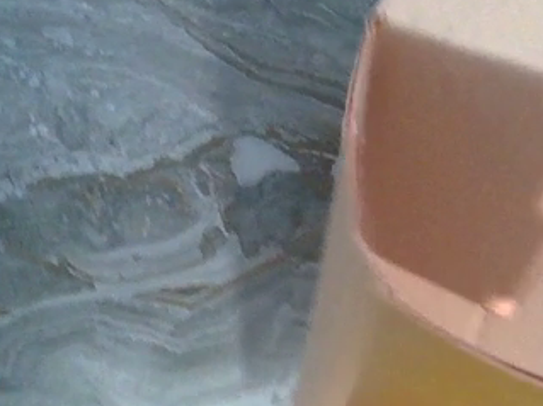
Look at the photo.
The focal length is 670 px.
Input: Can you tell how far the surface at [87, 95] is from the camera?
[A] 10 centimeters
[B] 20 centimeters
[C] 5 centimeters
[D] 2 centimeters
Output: [B] 20 centimeters
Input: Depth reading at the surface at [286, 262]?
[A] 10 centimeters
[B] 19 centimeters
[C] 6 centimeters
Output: [B] 19 centimeters
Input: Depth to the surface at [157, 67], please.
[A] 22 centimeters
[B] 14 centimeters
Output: [A] 22 centimeters
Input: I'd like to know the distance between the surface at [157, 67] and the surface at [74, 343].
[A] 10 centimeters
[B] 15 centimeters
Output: [A] 10 centimeters
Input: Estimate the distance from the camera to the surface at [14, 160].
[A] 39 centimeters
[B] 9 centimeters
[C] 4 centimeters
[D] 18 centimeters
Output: [D] 18 centimeters
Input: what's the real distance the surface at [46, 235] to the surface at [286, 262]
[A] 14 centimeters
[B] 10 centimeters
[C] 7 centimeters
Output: [C] 7 centimeters
